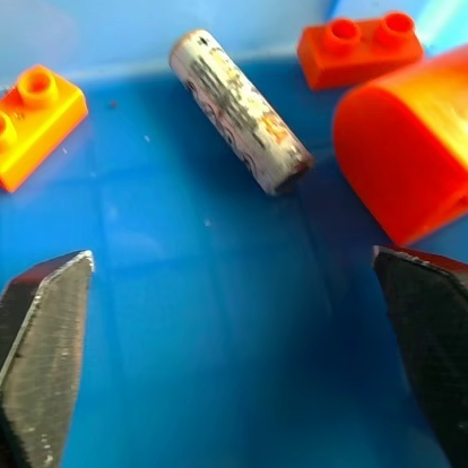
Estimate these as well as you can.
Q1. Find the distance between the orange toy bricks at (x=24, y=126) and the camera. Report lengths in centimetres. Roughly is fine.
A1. 11cm

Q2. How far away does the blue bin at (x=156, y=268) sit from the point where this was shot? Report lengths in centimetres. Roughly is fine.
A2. 11cm

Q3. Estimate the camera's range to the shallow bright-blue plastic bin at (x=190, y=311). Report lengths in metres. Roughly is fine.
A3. 0.11m

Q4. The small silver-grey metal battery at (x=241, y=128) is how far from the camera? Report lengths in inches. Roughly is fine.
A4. 4in

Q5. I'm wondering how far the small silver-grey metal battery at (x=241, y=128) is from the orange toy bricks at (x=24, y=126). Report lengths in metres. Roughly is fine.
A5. 0.05m

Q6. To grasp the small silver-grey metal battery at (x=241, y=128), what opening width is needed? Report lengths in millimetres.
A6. 14mm

